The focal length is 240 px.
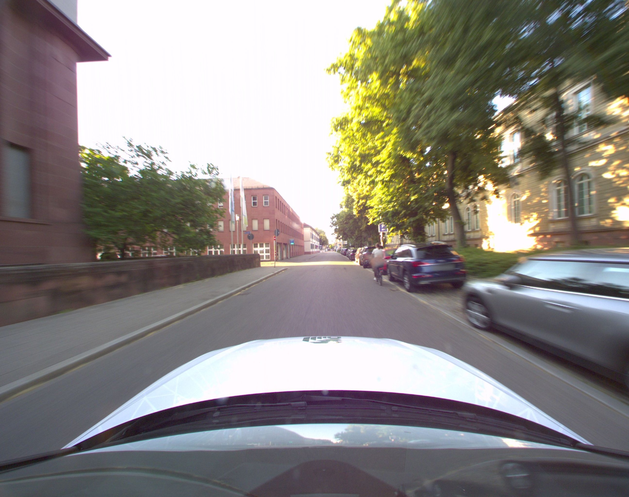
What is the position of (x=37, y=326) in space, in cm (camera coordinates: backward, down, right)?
(-471, 157, -562)

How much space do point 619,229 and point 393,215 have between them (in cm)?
1432

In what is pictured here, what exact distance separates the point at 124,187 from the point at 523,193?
31.2m

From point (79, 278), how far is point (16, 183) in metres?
4.71

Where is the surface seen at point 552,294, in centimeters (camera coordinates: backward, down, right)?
(-291, 58, 289)

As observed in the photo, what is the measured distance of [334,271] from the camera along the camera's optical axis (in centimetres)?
1590

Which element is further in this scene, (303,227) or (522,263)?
(303,227)

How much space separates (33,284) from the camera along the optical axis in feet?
16.6

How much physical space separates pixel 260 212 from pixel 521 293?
95.8 ft

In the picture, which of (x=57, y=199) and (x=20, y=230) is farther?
(x=57, y=199)

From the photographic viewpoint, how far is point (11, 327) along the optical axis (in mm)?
4616

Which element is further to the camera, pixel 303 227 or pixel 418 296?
pixel 303 227

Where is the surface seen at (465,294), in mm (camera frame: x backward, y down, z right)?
(-4616, 926, 2870)

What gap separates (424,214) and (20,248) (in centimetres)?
2021

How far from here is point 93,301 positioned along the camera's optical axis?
631 cm

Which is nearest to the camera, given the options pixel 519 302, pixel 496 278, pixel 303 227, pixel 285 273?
pixel 519 302

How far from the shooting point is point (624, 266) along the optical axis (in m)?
2.36

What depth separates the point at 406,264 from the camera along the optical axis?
27.1 ft

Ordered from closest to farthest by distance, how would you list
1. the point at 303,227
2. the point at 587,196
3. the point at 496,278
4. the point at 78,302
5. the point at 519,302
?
the point at 519,302 → the point at 496,278 → the point at 78,302 → the point at 587,196 → the point at 303,227

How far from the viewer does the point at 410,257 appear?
800 cm

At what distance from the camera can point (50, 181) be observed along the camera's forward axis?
8028 mm

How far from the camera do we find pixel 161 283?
349 inches

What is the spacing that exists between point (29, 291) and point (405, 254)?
11.2m
